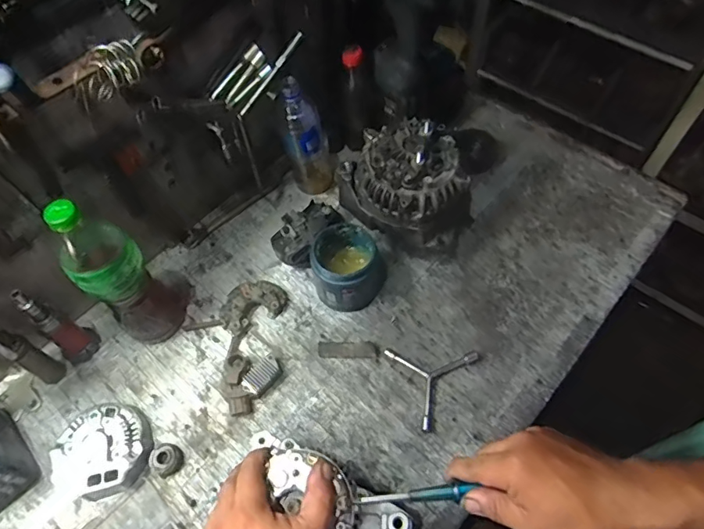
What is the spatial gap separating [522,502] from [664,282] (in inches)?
56.77

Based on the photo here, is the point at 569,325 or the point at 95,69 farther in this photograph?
the point at 569,325

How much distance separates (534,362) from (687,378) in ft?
4.04

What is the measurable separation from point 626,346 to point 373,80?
54.20 inches

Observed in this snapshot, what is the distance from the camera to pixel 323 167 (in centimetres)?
84.7

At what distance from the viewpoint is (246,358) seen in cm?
68.8

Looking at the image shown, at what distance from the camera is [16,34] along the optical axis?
0.46 m

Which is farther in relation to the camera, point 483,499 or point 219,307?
point 219,307

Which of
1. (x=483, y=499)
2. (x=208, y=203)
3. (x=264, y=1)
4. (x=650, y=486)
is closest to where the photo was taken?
(x=650, y=486)

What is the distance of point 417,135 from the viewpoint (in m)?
0.66

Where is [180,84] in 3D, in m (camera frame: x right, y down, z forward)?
(-0.217, -0.227, 0.621)

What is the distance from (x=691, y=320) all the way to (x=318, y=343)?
1.42 meters

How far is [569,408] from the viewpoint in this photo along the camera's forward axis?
1753mm

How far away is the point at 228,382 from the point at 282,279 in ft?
0.58

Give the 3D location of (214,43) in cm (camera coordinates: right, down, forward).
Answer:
(-17.7, -28.3, 63.2)

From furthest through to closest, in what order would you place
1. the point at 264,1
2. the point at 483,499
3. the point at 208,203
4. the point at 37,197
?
the point at 208,203 > the point at 264,1 > the point at 37,197 > the point at 483,499

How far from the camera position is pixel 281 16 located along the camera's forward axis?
2.192 ft

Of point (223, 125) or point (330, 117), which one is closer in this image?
point (223, 125)

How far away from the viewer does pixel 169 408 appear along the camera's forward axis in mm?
663

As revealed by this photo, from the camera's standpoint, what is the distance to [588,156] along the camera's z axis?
0.88 metres

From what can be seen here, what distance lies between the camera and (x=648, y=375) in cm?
163.7

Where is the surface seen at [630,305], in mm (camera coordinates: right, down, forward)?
(931, 137, 1661)

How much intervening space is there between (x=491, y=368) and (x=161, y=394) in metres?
0.45
